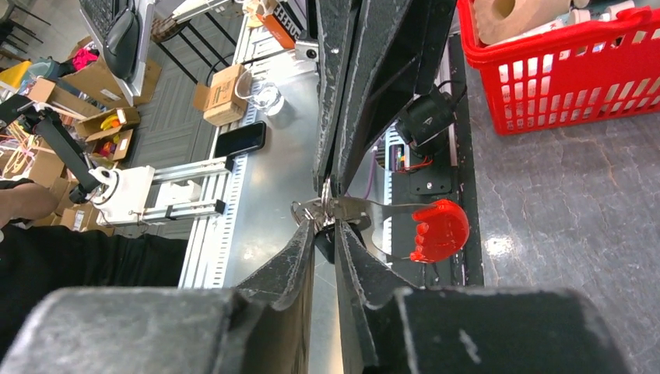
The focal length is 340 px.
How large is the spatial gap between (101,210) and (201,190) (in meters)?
0.268

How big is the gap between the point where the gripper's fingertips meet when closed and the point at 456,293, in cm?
11.6

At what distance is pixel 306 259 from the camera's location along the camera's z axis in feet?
0.332

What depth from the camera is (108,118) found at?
8.282ft

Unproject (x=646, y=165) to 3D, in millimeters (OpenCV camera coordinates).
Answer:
(443, -31, 464)

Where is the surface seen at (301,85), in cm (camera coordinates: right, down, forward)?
(-6.6, -25.0, 82.1)

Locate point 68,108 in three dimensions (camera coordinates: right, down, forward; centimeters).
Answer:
(-197.9, -60.2, 253.0)

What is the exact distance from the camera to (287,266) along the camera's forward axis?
9.2 cm

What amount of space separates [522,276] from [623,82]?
280mm

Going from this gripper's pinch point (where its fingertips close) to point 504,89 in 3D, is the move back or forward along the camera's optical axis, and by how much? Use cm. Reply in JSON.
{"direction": "forward", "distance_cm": 29.1}

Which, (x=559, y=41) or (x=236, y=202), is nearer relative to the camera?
(x=559, y=41)

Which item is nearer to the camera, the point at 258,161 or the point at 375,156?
the point at 375,156

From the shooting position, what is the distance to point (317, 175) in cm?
12.9

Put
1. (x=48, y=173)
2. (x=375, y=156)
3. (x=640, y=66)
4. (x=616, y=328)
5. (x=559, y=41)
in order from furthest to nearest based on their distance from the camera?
(x=48, y=173)
(x=375, y=156)
(x=616, y=328)
(x=640, y=66)
(x=559, y=41)

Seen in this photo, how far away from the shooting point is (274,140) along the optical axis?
78.7 centimetres

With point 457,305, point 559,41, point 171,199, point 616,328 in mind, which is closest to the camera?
point 457,305

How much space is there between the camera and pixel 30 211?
0.836 meters

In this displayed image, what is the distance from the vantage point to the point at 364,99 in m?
0.125

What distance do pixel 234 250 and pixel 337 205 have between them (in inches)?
24.25

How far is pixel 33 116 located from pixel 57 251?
35.2 centimetres

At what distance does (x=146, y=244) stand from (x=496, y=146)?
3.284 feet

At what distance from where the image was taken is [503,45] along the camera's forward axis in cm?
35.8

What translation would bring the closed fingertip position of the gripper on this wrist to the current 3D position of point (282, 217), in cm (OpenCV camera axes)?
(-9.3, 4.4, 54.0)

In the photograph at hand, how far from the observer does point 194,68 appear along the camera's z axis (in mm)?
2429

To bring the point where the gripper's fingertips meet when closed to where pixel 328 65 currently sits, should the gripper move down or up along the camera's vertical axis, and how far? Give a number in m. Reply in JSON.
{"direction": "up", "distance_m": 0.064}

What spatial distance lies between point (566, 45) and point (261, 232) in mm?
577

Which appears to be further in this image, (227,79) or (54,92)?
(54,92)
